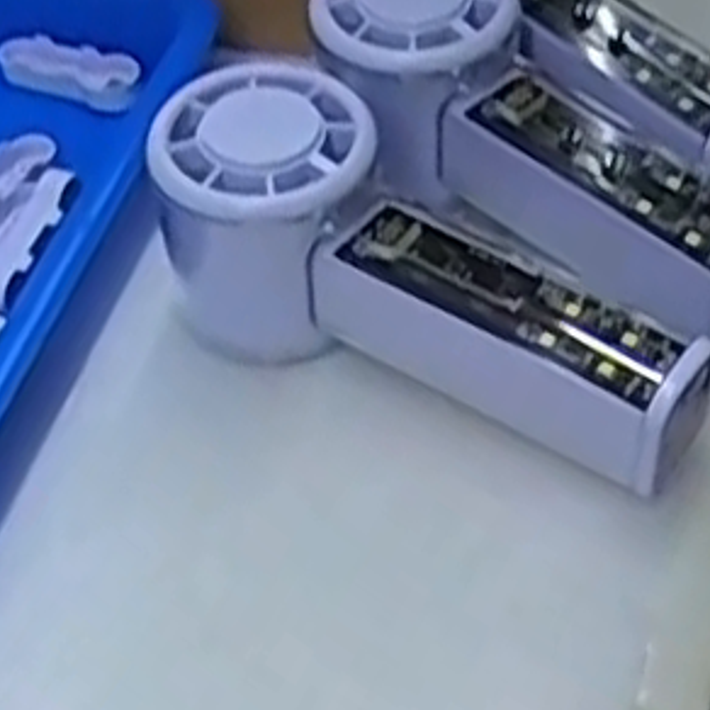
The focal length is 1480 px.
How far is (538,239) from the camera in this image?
0.414 meters

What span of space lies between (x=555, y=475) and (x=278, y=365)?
0.281 feet

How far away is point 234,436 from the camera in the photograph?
38.7 centimetres

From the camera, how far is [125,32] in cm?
49.5

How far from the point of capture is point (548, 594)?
1.113ft

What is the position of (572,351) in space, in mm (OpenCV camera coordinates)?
(52, -1, 352)

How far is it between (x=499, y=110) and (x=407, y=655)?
158 millimetres

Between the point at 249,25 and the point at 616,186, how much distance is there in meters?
0.157

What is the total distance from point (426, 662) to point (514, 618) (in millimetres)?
23

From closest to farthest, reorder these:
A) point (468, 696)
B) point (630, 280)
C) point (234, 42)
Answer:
point (468, 696) → point (630, 280) → point (234, 42)

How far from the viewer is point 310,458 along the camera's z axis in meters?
0.376

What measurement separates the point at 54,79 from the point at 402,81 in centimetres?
13.8

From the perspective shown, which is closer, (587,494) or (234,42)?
(587,494)

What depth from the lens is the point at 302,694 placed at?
32.6cm

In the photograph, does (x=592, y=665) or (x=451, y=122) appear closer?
(x=592, y=665)

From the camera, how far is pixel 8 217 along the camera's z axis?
44.2cm

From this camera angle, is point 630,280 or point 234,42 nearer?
point 630,280

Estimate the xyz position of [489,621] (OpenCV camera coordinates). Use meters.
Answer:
(0.031, 0.061, 0.335)

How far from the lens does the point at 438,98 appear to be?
414 mm

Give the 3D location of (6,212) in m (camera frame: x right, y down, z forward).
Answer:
(-0.102, -0.041, 0.444)

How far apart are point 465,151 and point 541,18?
0.052 meters

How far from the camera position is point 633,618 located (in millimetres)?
335

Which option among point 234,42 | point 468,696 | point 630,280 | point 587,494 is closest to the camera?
point 468,696
